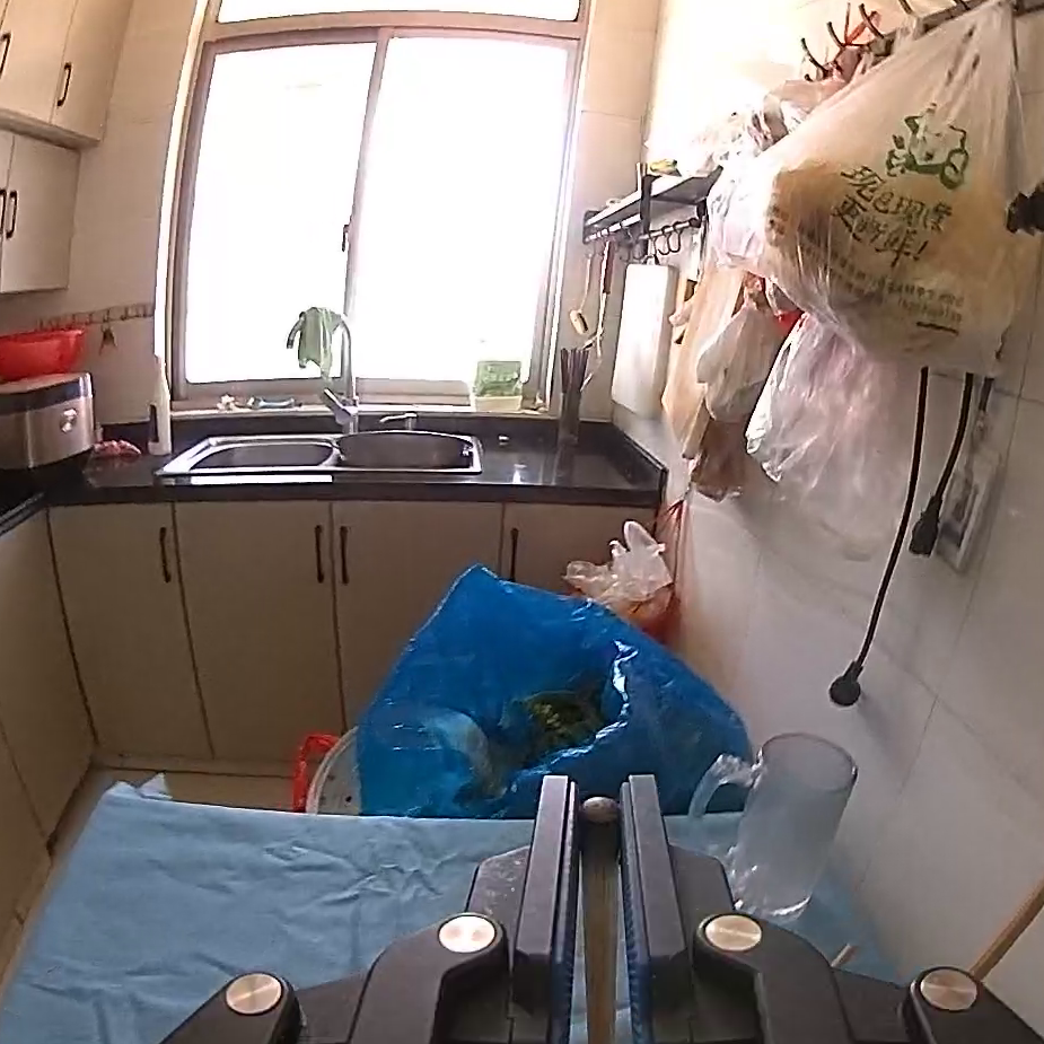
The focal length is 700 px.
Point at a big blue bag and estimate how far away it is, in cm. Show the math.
Position in the image: (452, 730)
Edges: (379, 691), (713, 691)
Size in pixels = 713 - 379 = 334 px
Physical size: about 40.9 cm
Distance from the camera = focal length * physical size / size in pixels = 700 * 40.9 / 334 = 85.7 cm
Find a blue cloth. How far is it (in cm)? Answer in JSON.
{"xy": [169, 898], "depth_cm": 45.6}
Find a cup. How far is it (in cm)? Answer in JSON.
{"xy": [804, 781], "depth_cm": 50.6}
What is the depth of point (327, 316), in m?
1.519
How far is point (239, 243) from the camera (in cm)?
160.5
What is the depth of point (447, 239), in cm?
173.0
